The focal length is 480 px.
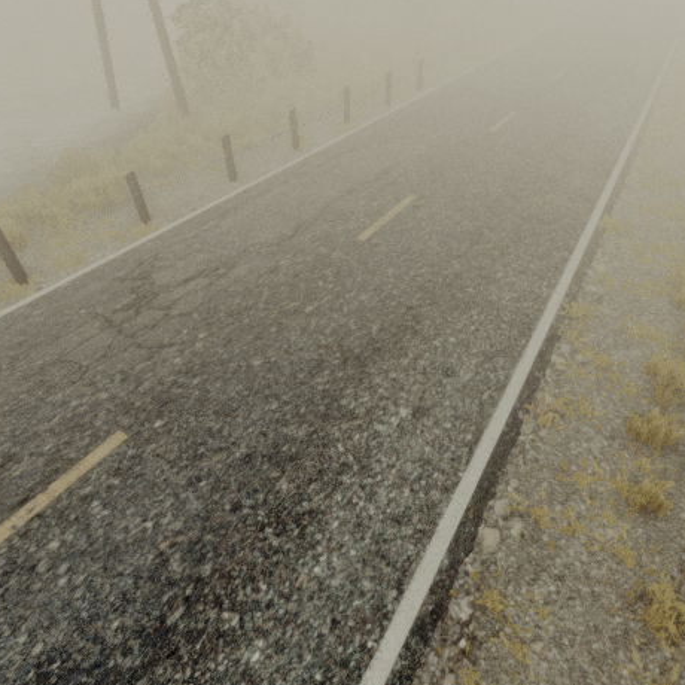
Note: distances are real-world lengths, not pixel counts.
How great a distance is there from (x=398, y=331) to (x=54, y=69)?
976 inches

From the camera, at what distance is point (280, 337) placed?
6.81 m

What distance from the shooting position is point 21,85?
21.1m

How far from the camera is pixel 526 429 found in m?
5.64

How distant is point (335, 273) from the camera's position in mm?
8018

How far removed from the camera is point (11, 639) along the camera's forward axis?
4076 mm

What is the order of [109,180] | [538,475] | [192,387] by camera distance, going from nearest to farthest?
[538,475] < [192,387] < [109,180]

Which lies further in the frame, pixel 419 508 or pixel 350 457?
pixel 350 457

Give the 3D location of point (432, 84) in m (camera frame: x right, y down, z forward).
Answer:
(3.64, -10.24, 18.82)

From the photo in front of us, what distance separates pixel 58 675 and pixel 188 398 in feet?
9.41

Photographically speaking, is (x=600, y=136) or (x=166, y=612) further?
(x=600, y=136)

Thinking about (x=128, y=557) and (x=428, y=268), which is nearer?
(x=128, y=557)

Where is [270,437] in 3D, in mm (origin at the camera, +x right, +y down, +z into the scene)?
(-793, 1077, 5489)

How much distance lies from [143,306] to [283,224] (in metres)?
3.19

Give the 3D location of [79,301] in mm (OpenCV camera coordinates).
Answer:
(-4015, -623, 7825)

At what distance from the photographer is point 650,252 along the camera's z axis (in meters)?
8.66

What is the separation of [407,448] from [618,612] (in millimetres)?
2497

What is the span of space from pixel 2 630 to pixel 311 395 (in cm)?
344

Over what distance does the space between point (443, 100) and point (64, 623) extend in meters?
17.1

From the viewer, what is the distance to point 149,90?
19684 mm

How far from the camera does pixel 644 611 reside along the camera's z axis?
13.1ft

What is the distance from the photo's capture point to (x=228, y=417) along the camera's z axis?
5736mm

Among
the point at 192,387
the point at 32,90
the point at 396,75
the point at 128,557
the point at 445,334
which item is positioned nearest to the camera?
the point at 128,557
